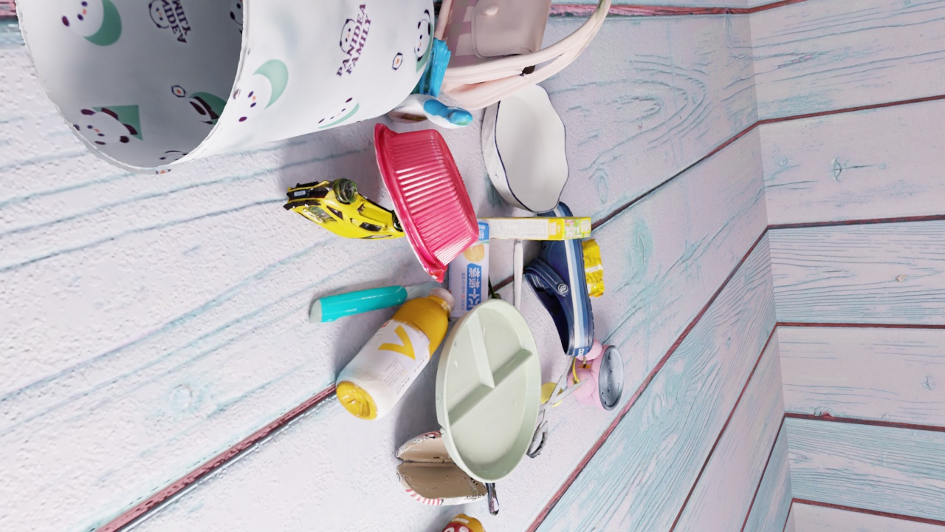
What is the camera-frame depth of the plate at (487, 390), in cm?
86.4
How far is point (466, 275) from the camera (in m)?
0.879
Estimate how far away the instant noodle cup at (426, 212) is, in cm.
76.6
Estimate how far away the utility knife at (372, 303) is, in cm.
79.3
